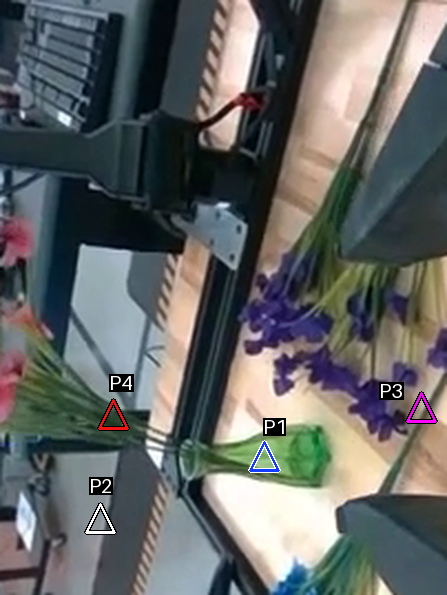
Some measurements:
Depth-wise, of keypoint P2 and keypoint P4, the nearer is keypoint P4.
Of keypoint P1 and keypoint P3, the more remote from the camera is keypoint P1.
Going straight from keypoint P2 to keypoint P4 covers 3.4 meters.
